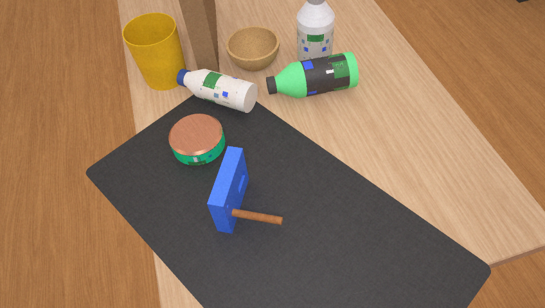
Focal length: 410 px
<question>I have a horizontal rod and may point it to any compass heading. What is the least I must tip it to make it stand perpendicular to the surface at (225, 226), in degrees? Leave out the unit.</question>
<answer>0</answer>
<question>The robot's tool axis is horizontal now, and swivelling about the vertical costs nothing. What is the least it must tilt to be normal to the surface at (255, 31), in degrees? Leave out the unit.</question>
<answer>8</answer>
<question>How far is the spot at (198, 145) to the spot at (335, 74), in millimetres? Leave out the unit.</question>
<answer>251</answer>
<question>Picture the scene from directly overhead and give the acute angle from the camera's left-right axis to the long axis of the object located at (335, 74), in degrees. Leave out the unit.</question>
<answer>12</answer>
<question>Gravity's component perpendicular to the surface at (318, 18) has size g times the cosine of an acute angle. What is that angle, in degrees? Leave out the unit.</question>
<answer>57</answer>
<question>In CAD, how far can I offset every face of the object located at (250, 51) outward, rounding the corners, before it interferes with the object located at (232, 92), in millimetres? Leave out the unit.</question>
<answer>32</answer>
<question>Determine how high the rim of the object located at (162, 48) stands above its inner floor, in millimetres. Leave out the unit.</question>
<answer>103</answer>
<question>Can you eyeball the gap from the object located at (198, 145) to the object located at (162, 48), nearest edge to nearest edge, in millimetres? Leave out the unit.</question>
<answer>106</answer>
